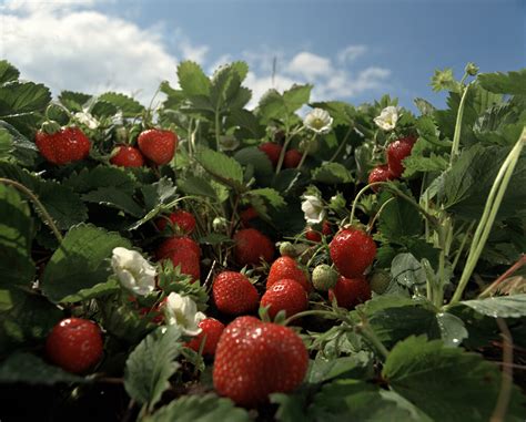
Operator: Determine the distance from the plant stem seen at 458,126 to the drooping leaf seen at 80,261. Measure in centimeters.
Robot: 25.7 cm.
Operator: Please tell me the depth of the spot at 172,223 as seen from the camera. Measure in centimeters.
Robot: 63.2 cm.
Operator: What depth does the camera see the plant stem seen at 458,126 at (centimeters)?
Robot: 55.7 cm.
